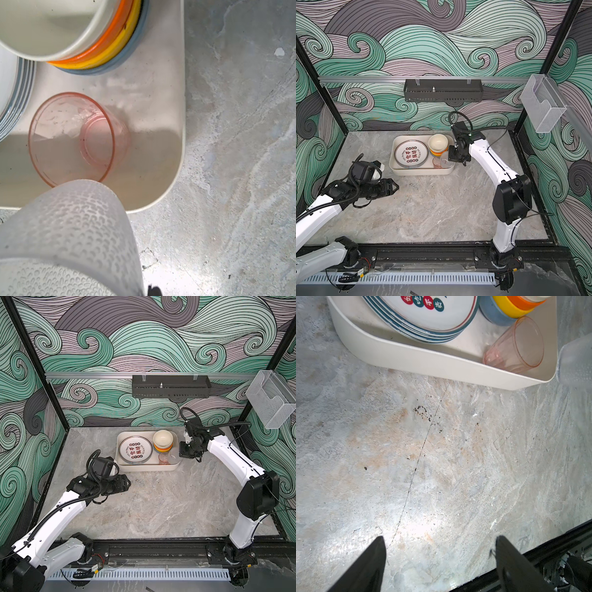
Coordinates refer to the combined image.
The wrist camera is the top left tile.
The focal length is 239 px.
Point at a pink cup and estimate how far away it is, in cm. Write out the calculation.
Pixel: (78, 138)
Edge pixels: (35, 117), (110, 170)
Apparent size = sqrt((110 - 35)**2 + (170 - 117)**2) = 92 px
True size ~ 10.4 cm
Distance = focal length * true size / apparent size = 239 * 10.4 / 92 = 27.0 cm
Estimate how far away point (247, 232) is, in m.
0.24
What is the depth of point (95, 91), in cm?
25.6
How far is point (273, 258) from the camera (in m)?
0.24
